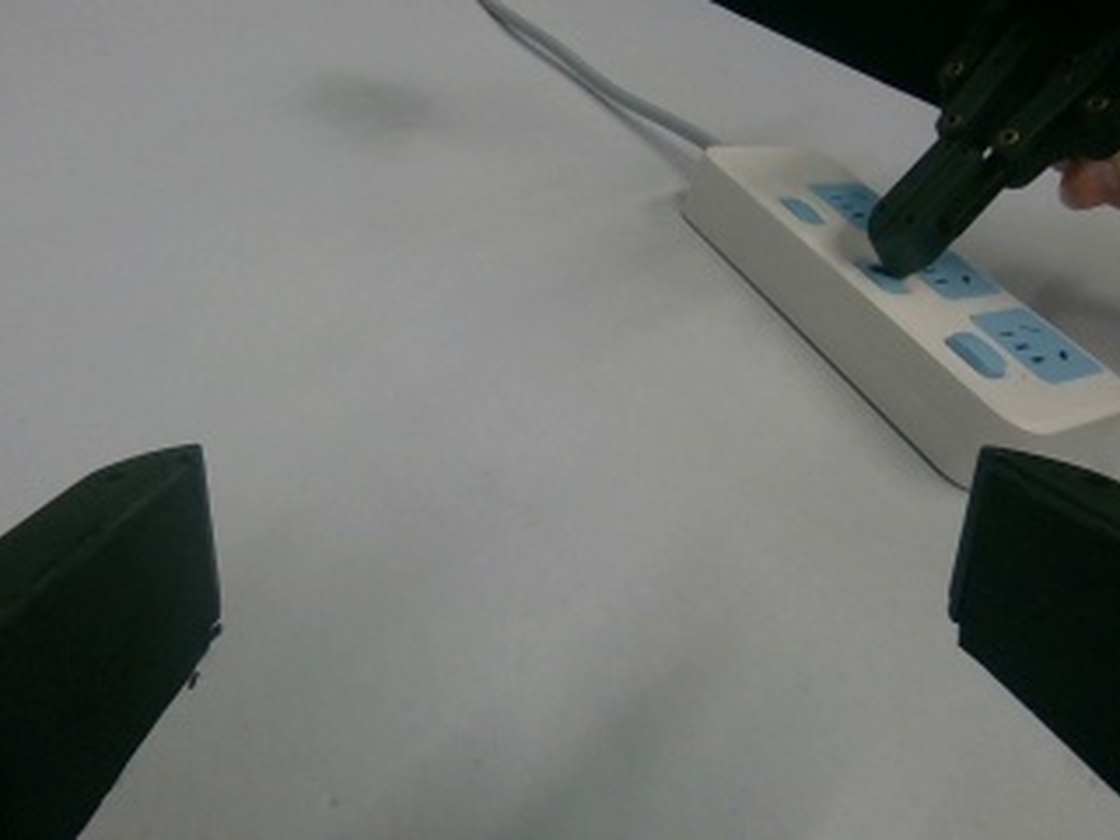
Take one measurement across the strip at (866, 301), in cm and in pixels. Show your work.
Real size ≈ 16.4 cm
Endpoints: (694, 174), (1066, 448)
Apparent size = √((1066 − 694)² + (448 − 174)²) = 462 px
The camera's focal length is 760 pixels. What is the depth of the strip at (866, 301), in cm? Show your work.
Distance = focal length × real size ÷ apparent size = 760 × 16.4 ÷ 462 = 27.0 cm
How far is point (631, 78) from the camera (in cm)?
42.5
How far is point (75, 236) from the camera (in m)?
0.227
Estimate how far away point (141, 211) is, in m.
0.243
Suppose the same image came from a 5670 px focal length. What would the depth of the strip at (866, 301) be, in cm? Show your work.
Distance = focal length × real size ÷ apparent size = 5670 × 16.4 ÷ 462 = 201.3 cm
